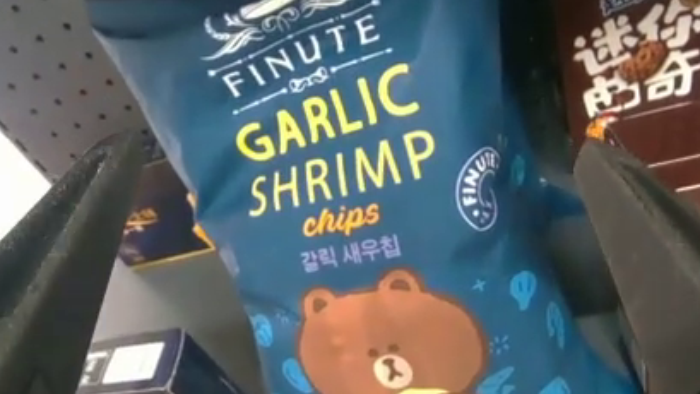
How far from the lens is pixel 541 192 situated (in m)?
0.406

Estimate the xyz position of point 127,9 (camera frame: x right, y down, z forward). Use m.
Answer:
(-0.102, -0.086, 0.251)

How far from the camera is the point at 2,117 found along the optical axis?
42.9 centimetres

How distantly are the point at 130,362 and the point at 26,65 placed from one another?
9.63 inches

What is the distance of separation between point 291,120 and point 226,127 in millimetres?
30

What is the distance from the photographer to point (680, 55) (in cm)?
35.0

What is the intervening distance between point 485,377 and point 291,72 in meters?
0.157

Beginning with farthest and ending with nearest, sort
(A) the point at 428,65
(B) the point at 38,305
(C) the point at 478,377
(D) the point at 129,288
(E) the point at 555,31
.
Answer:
1. (D) the point at 129,288
2. (E) the point at 555,31
3. (C) the point at 478,377
4. (A) the point at 428,65
5. (B) the point at 38,305

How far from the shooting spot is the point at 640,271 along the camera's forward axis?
103 millimetres

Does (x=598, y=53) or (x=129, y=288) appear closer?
(x=598, y=53)

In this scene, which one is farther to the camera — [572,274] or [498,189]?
[572,274]

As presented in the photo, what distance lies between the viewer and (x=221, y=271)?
468 mm

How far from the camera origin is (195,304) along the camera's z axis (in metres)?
0.455

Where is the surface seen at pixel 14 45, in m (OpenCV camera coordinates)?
(-0.238, -0.108, 0.385)

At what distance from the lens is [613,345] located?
0.315 metres

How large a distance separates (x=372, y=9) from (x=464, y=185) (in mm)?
78

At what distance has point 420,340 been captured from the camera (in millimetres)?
247

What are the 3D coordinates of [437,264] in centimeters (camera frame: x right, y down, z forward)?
(3.4, 2.7, 23.0)

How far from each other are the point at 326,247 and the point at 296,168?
0.036m

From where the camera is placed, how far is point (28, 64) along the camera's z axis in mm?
395

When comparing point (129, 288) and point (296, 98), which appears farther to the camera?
point (129, 288)

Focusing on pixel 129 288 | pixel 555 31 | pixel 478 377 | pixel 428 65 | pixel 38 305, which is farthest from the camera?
pixel 129 288

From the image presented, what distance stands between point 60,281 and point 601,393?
27.3cm
